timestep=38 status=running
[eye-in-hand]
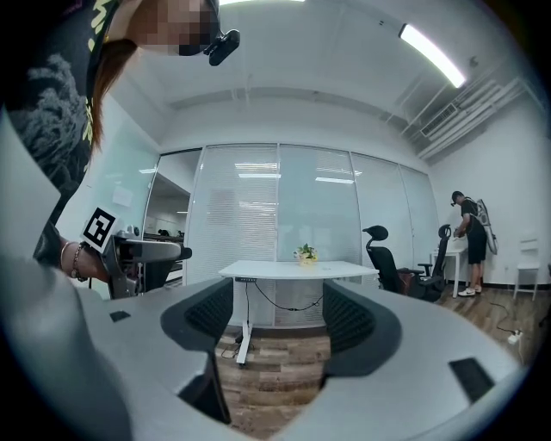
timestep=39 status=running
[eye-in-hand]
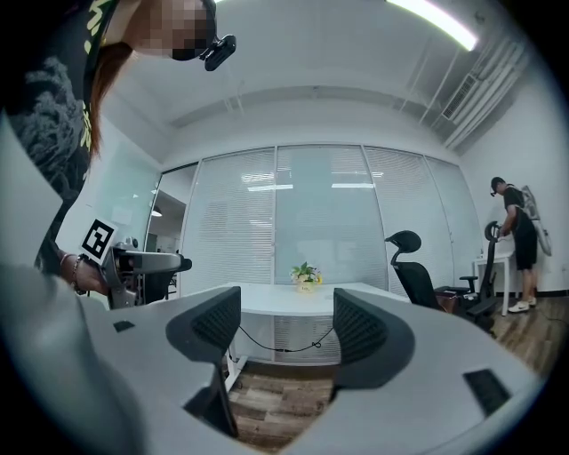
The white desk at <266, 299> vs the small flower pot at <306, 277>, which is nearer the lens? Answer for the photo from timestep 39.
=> the white desk
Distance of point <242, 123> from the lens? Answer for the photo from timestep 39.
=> 1.76 m
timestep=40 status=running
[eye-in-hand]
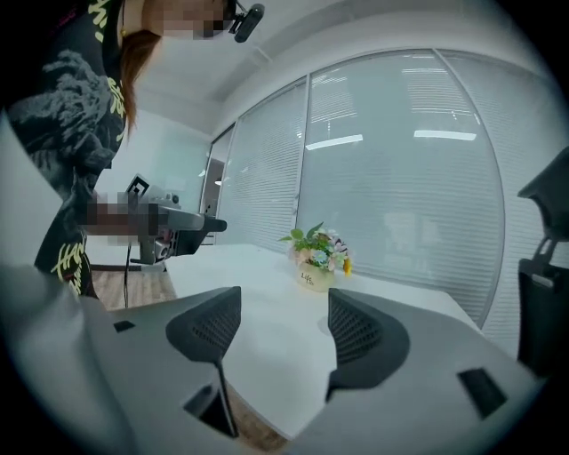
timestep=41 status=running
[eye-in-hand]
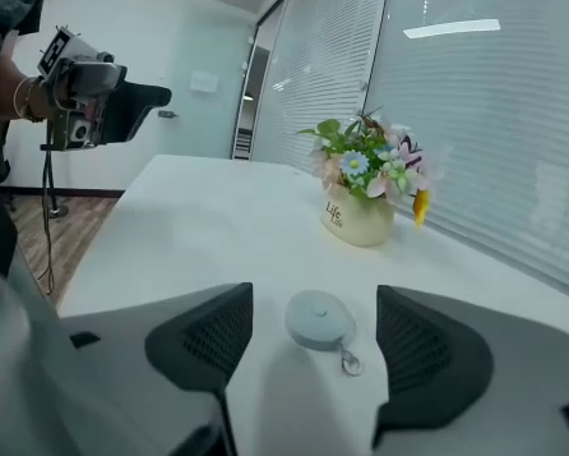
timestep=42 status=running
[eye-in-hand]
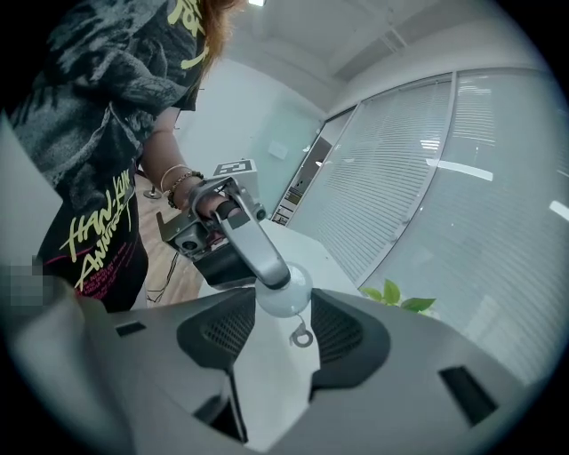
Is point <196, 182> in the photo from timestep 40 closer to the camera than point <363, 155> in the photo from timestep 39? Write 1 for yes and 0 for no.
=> 0
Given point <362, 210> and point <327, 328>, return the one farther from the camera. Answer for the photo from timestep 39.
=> point <362, 210>
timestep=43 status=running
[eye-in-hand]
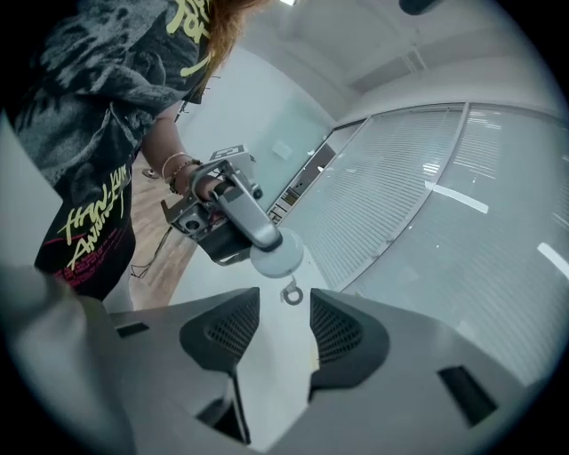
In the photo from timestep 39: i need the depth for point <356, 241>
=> 1.16 m
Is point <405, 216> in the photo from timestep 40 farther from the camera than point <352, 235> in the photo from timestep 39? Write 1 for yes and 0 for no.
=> 0
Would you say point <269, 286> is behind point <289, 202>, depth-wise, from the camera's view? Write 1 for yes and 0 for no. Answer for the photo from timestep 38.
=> 0
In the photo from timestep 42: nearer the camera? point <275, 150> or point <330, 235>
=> point <330, 235>
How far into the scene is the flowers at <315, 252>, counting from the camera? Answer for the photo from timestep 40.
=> 0.35 m
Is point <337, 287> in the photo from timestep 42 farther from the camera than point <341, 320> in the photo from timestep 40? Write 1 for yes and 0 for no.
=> 1
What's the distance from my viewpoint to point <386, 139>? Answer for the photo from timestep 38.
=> 1.78 m
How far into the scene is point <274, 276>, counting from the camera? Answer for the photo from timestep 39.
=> 1.16 m
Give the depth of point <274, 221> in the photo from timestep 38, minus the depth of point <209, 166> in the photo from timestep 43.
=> 1.34 m
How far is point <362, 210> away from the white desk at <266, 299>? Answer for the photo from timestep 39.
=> 1.17 m
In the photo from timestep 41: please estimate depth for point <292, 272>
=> 0.20 m
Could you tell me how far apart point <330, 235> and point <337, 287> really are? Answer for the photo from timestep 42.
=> 0.45 m
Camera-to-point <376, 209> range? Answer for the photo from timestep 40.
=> 0.53 m
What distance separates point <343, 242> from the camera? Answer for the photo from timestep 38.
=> 1.45 m
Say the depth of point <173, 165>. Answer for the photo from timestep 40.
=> 1.60 m
